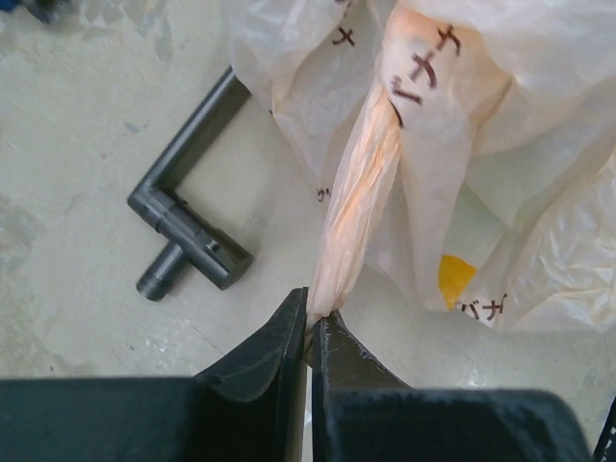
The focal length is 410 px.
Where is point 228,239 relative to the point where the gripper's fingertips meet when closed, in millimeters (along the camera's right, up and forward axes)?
(-53, 20, 124)

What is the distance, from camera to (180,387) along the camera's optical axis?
1.39 inches

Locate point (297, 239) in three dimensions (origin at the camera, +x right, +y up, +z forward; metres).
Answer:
(-0.006, -0.006, 0.281)

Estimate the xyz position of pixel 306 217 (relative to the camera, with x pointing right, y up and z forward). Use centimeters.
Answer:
(0.0, 0.9, 28.1)

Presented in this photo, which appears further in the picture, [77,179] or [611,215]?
[77,179]

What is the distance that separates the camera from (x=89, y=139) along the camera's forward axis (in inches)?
12.14

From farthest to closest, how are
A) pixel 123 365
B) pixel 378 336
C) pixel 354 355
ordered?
pixel 123 365 > pixel 378 336 > pixel 354 355

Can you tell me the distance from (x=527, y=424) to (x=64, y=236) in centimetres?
33.5

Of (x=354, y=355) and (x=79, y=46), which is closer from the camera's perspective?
(x=354, y=355)

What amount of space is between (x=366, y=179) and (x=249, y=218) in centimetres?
18.0

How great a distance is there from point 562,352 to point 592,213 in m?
0.149

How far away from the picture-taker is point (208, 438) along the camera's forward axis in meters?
0.041

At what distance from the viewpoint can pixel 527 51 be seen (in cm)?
10.1

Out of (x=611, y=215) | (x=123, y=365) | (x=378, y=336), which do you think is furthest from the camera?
(x=123, y=365)

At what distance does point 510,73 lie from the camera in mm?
105

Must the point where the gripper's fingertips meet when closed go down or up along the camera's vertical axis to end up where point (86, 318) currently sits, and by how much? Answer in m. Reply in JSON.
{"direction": "down", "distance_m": 0.036}

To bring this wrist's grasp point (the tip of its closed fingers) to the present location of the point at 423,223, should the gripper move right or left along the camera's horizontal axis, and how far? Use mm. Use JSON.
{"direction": "right", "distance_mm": 36}

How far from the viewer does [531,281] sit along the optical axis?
0.538 ft

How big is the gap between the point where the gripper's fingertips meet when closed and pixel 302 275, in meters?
0.131

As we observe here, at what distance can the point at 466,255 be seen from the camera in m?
0.188

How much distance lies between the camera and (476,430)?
30 mm

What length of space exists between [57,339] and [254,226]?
0.533 ft

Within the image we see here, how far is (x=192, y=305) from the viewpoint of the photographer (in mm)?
288

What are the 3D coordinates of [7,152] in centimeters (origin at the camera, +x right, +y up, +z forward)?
(-22.1, 5.8, 31.7)

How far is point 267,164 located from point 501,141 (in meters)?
0.187

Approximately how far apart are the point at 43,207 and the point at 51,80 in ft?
0.309

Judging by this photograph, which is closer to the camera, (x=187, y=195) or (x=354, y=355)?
(x=354, y=355)
